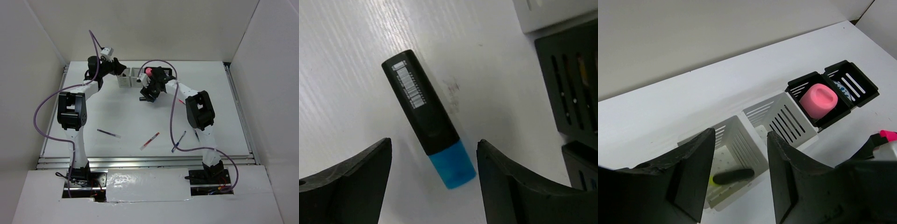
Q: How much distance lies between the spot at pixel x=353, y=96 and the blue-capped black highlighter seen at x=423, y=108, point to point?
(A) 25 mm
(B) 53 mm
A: B
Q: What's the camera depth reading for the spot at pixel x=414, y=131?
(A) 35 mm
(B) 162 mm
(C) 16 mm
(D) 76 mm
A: B
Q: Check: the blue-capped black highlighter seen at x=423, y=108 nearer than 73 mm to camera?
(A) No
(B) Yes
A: A
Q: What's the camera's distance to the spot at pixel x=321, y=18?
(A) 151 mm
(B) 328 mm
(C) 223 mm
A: A
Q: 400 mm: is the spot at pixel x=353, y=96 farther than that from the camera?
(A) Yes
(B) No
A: B
